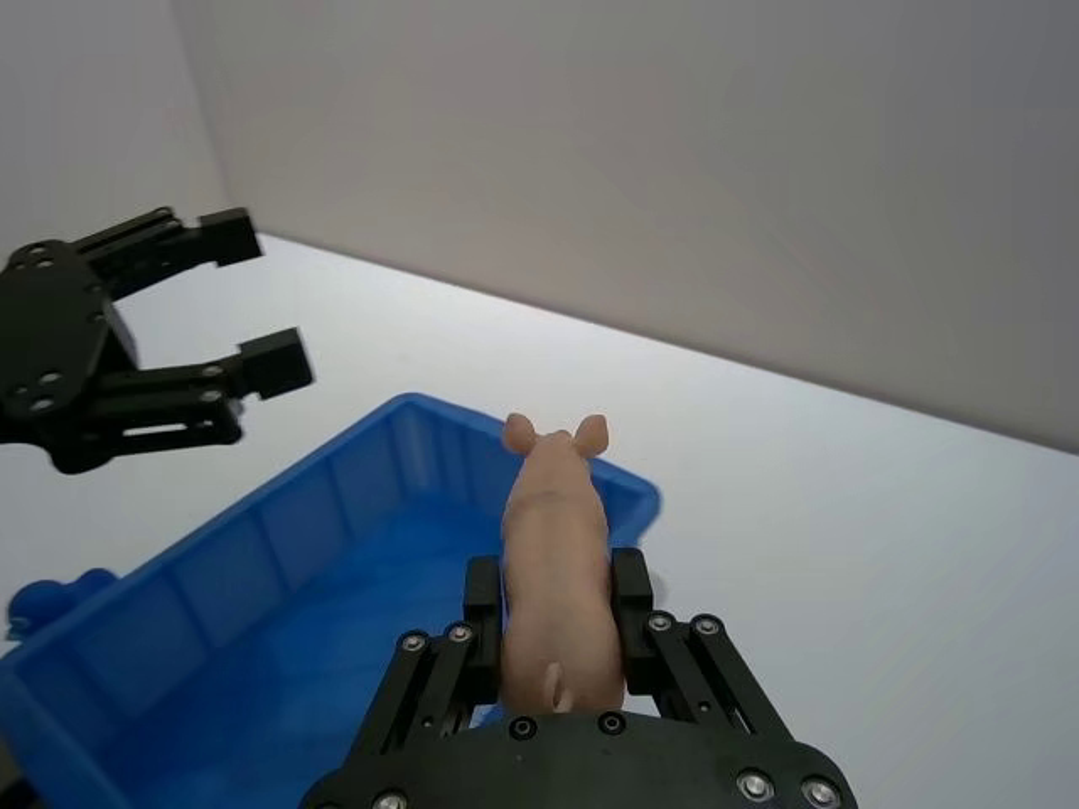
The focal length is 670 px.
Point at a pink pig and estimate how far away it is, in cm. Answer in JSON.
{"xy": [560, 649], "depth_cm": 14.5}
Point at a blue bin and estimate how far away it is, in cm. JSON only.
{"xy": [208, 683], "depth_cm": 32.3}
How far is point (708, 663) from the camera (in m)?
0.140
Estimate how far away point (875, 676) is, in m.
0.317
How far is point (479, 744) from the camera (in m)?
0.108
